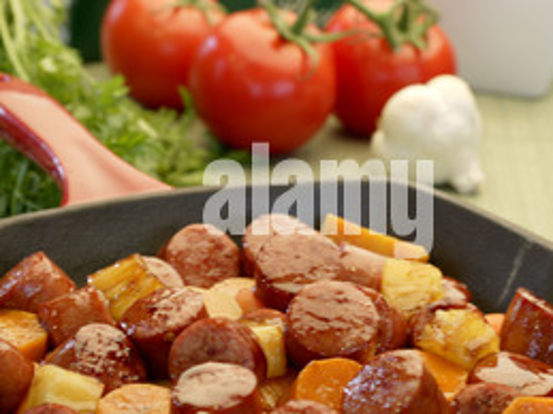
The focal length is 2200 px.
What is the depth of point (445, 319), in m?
0.877
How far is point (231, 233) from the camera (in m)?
0.950
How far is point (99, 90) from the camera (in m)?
1.079
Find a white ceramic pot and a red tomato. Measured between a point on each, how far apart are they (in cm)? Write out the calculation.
White ceramic pot: pixel (502, 22), depth ≈ 119.4 cm
Red tomato: pixel (261, 84), depth ≈ 109.7 cm
Offset across the image ≈ 13.5 cm
Depth offset = 119.4 - 109.7 = 9.7 cm
Straight-line distance = sqrt(offset across the image^2 + depth offset^2) = sqrt(13.5^2 + 9.7^2) = 16.6 cm
